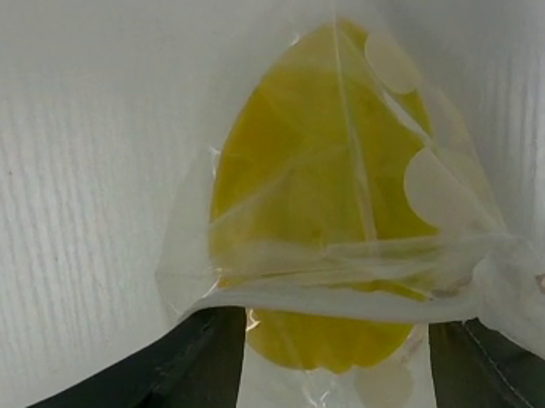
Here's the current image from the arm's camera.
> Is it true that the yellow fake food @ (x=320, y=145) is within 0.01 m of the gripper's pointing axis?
no
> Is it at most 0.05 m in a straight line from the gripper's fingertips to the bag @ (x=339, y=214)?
yes
